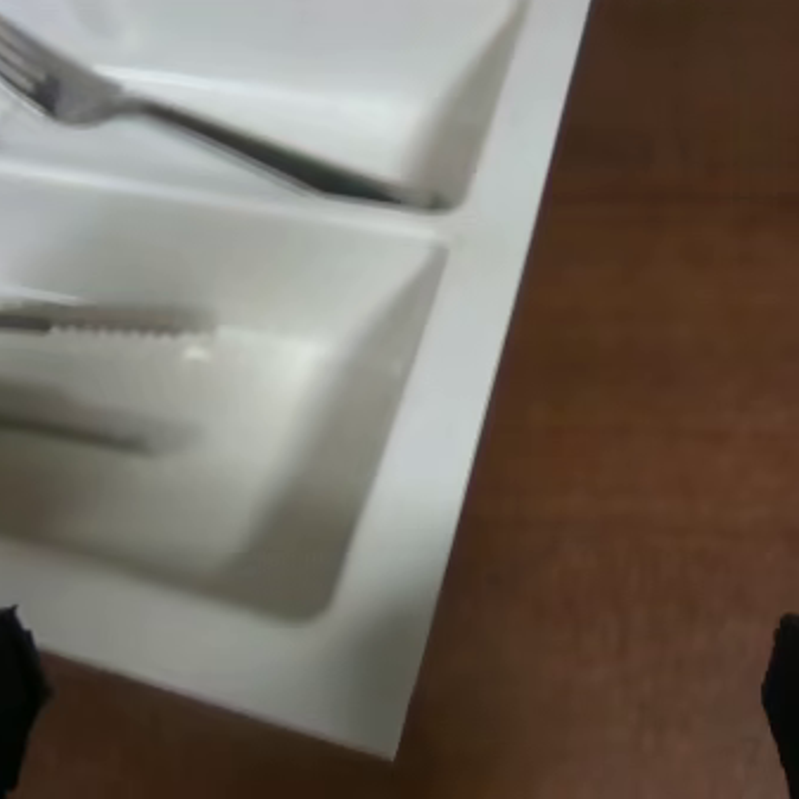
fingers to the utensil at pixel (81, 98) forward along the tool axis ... 22.9cm
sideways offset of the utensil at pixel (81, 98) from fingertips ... left by 11.8cm
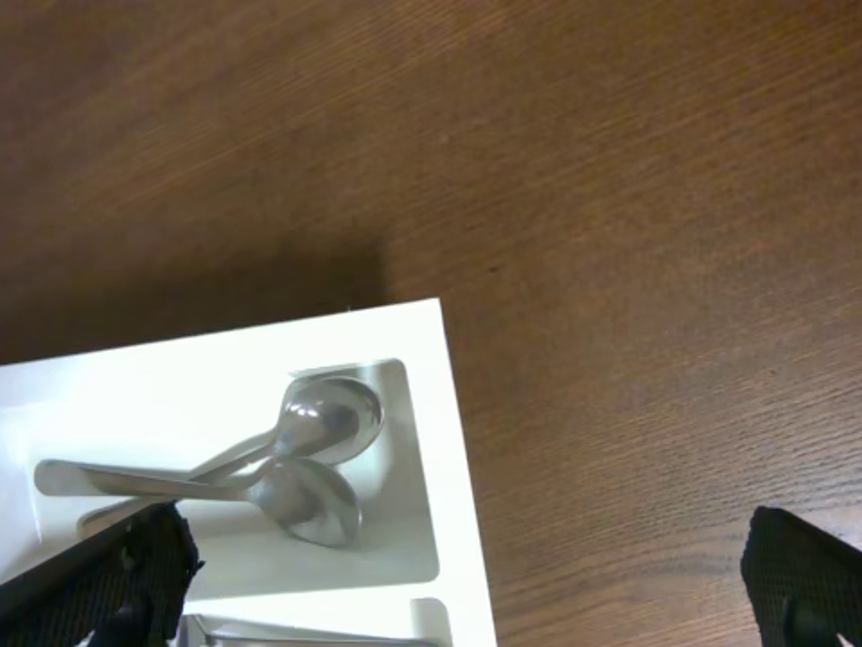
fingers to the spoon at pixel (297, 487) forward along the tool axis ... 14.7cm
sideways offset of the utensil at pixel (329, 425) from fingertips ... left by 6.3cm
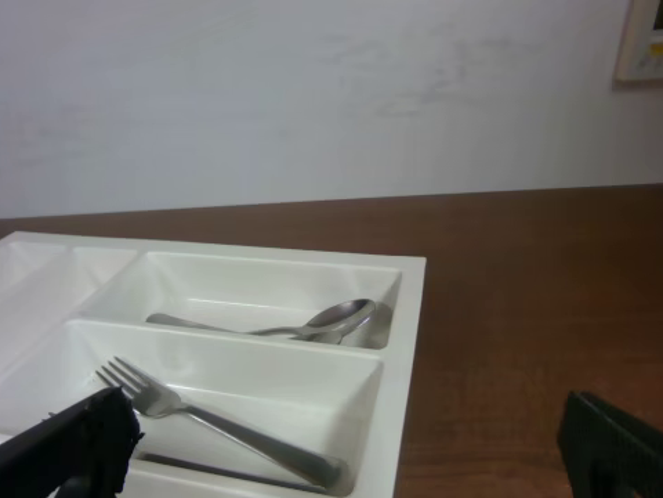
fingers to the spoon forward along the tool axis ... 23.8cm
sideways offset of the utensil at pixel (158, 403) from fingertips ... left by 13.2cm
